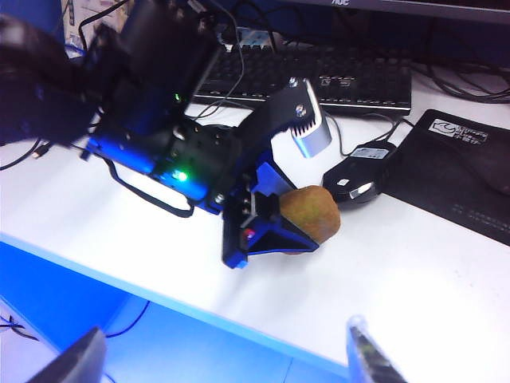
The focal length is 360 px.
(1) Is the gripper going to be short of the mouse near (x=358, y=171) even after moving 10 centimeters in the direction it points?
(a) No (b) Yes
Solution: (b)
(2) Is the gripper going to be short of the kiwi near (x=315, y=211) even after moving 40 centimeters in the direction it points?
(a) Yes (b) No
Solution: (b)
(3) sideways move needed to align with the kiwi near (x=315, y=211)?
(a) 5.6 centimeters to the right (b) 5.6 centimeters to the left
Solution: (a)
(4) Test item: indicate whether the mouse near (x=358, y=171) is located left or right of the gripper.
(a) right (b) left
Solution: (a)
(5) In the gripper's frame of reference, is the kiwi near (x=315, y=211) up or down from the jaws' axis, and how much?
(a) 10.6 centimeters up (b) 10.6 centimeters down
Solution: (b)
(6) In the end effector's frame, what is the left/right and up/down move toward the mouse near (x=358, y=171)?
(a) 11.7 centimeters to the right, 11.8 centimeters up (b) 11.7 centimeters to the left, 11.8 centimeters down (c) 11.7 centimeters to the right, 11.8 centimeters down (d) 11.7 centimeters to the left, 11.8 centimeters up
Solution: (c)
